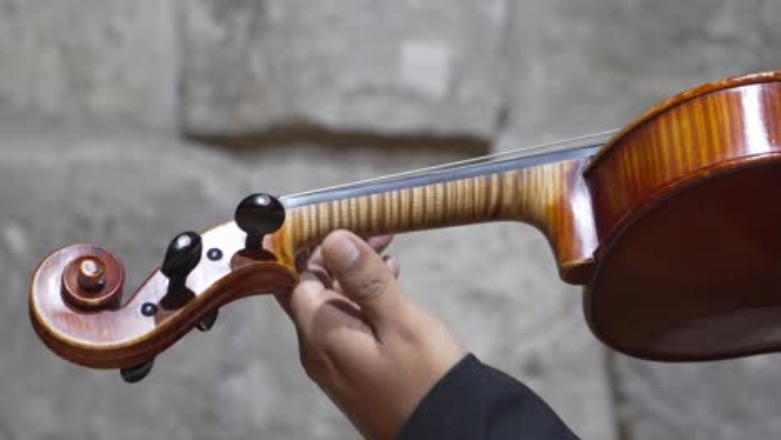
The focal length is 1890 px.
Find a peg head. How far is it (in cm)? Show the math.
Position in the image: (259, 215)
Endpoints: (236, 222), (284, 207)
Size in the image = √((284 - 236)² + (222 - 207)²) = 50 px
Real size ≈ 2.1 cm
Depth = focal length × real size / size in the image = 1890 × 2.1 / 50 = 79.4 cm
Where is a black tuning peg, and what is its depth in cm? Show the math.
Position in the image: (181, 269)
Endpoints: (171, 309), (189, 232)
Size in the image = √((189 - 171)² + (309 - 232)²) = 79 px
Real size ≈ 3.2 cm
Depth = focal length × real size / size in the image = 1890 × 3.2 / 79 = 76.6 cm
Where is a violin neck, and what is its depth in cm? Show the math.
Position in the image: (463, 204)
Endpoints: (286, 207), (589, 204)
Size in the image = √((589 - 286)² + (207 - 204)²) = 303 px
Real size ≈ 13.3 cm
Depth = focal length × real size / size in the image = 1890 × 13.3 / 303 = 83.0 cm
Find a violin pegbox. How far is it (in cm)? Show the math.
Position in the image: (164, 294)
Endpoints: (37, 330), (287, 244)
Size in the image = √((287 - 37)² + (330 - 244)²) = 264 px
Real size ≈ 10.8 cm
Depth = focal length × real size / size in the image = 1890 × 10.8 / 264 = 77.3 cm
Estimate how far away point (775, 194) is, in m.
0.805
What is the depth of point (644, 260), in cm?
82.6
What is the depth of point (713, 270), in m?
0.840
